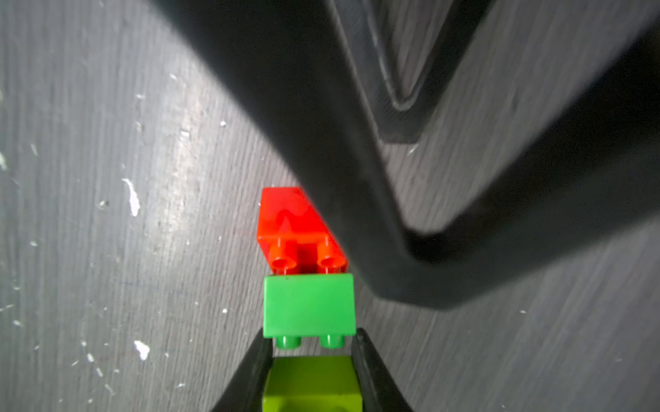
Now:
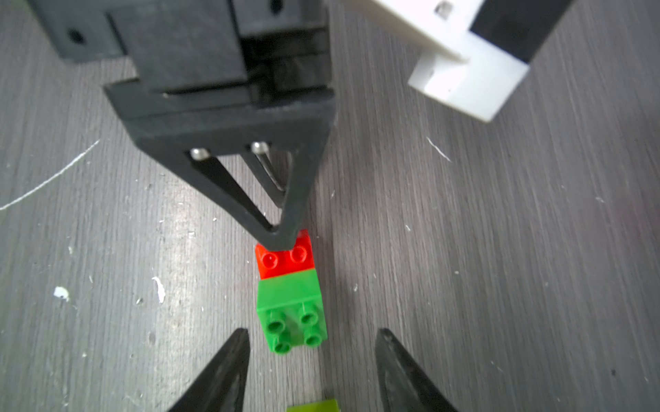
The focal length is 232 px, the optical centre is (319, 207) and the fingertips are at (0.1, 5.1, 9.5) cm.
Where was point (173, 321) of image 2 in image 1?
[148, 243]
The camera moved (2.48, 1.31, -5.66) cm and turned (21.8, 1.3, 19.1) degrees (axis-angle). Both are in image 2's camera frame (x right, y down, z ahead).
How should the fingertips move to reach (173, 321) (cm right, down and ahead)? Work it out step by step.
Same point in image 1: (148, 243)
Lens distortion: small
Without the rotation = (148, 243) rotated by (-21.8, -1.3, -19.1) degrees = (146, 418)
Disparity in y = 418 - 321 = 97 px
Pixels from centre = 418 - 207 = 211 px
Depth = (focal length · move down - pixels from centre · move ahead) / disparity = (232 · 1.31 - 211 · (-5.66)) / 97 = (303.92 - (-1194.26)) / 97 = 1498.18 / 97 = 15.4 cm
Right of the camera ≈ -9.7 cm
Down from the camera ≈ 7.0 cm
From the fingertips = (right, down, depth) - fingertips = (-9.7, 7.0, 15.4) - (0.1, 5.1, 9.5) = (-9.8, 1.9, 5.9) cm
Between the fingers? no
